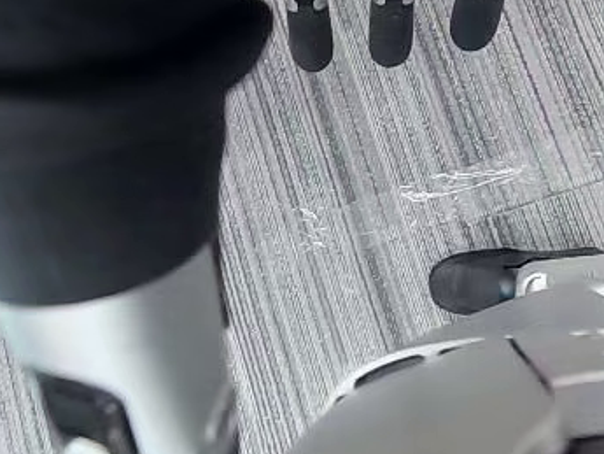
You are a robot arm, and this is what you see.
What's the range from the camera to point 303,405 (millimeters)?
641

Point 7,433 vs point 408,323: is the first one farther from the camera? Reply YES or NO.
YES

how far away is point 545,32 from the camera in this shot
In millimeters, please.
542

